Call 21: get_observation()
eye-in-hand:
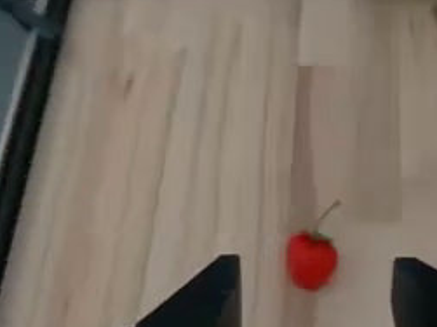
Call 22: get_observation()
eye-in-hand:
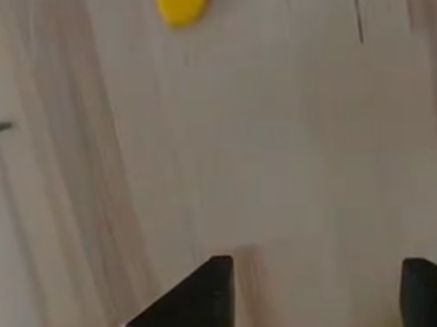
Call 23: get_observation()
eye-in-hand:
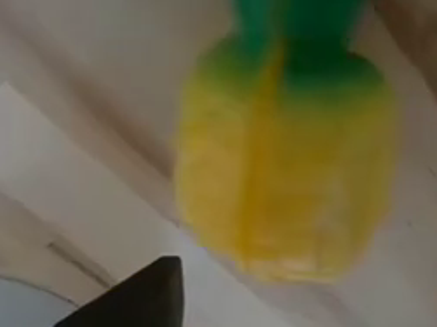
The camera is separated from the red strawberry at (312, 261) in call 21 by 0.42 meters.
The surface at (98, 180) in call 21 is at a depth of 0.53 meters.
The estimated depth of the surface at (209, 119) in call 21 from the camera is 0.53 meters.
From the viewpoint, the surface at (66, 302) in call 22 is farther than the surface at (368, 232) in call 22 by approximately 0.03 meters.
